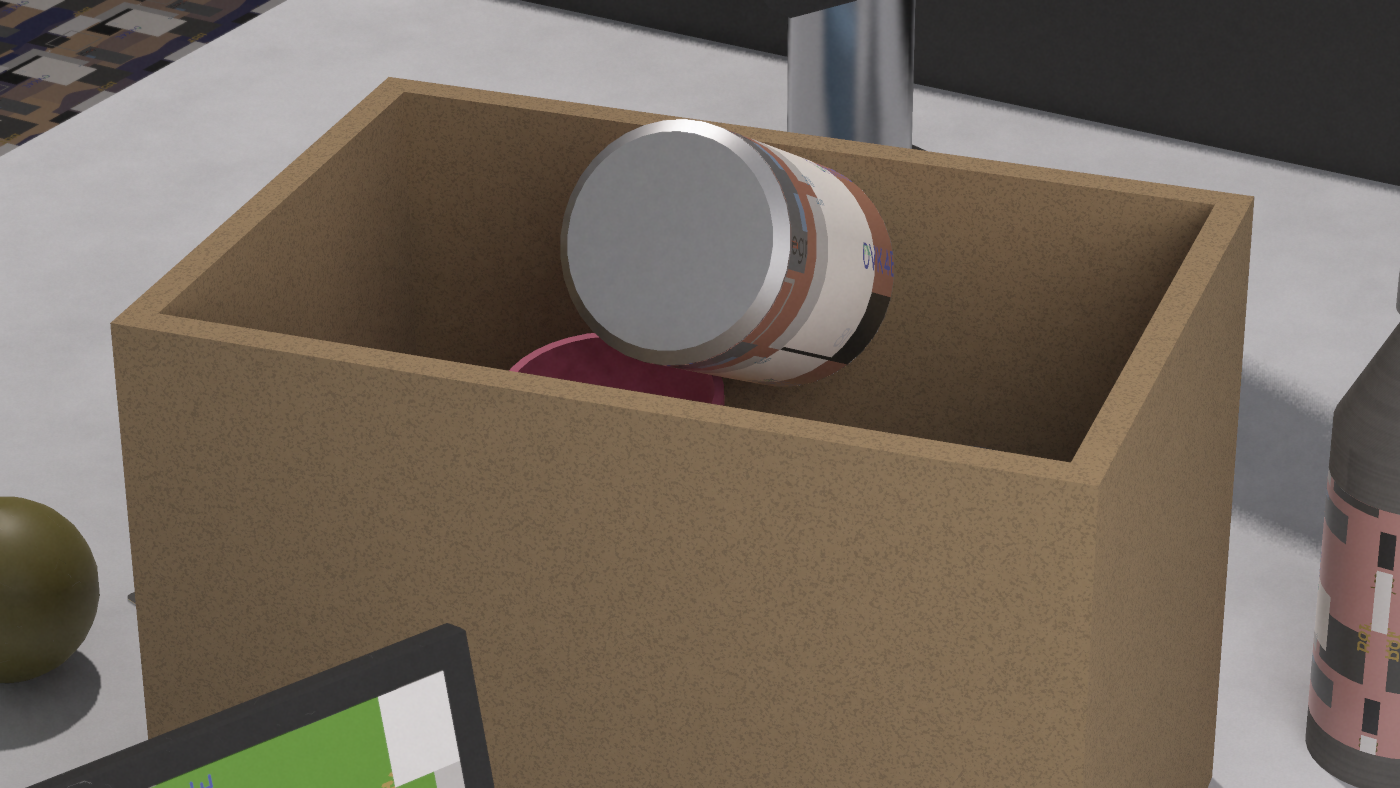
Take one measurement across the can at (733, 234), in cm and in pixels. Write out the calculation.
Real size ≈ 7.1 cm
Edge pixels: (689, 370), (764, 144)
Size in pixels = √((764 − 689)² + (370 − 144)²) = 238 px
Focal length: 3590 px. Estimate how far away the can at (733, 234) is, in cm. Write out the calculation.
Depth = focal length × real size ÷ size in pixels = 3590 × 7.1 ÷ 238 = 107.1 cm
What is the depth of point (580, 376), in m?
1.190
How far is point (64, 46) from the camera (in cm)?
403.3
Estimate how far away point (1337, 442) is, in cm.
119.3
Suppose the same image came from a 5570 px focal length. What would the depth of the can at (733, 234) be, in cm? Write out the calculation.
Depth = focal length × real size ÷ size in pixels = 5570 × 7.1 ÷ 238 = 166.2 cm
